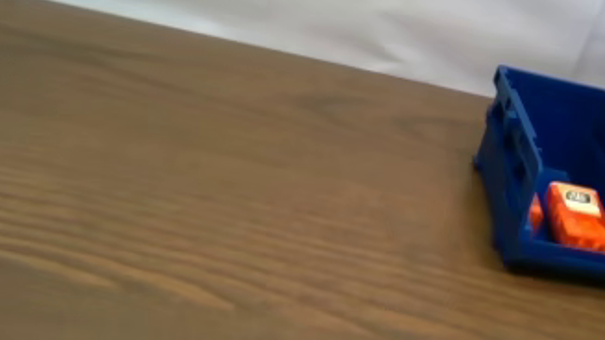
**Question:** is the point at <328, 316> nearer to camera compared to the point at <152, 24>
Write 1 for yes and 0 for no.
**Answer:** 1

**Question:** How far is the point at <387, 56> from where the picture was taken? Roughly is fine. Say it as you would aloud.
**Answer:** sixty centimetres

**Question:** The point at <80, 156>: how much farther than the point at <335, 270>? Roughly is fine. Say it as you would aloud.
**Answer:** six centimetres

**Question:** How much more distant from the viewpoint is the point at <393, 56> than the point at <213, 235>? Roughly is fine. Say it as you would aloud.
**Answer:** twenty-two centimetres

**Question:** I'm wondering how far the point at <387, 56> is from the point at <213, 235>. Roughly is fine. Say it as you would aloud.
**Answer:** thirty-one centimetres

